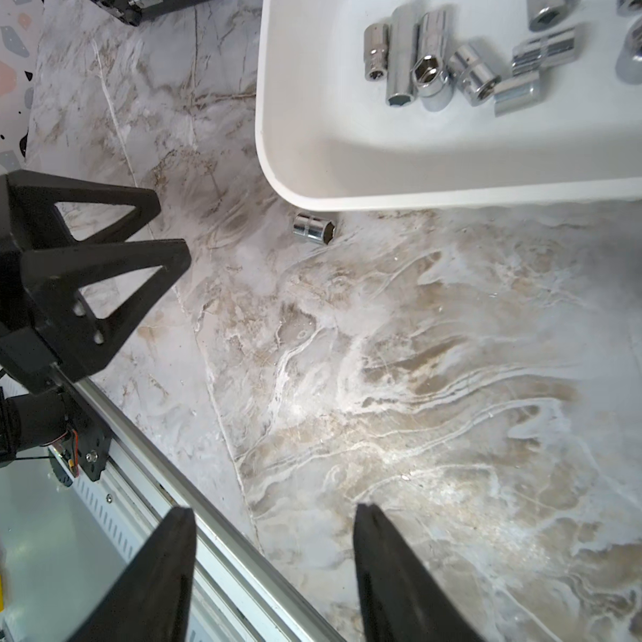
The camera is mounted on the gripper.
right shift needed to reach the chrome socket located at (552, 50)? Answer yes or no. Yes.
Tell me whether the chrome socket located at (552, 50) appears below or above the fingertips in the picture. Above.
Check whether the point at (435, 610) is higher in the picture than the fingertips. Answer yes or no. No.
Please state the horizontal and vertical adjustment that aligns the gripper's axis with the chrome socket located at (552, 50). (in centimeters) right: 13.3; up: 11.9
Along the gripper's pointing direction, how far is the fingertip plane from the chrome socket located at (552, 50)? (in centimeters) 15.0
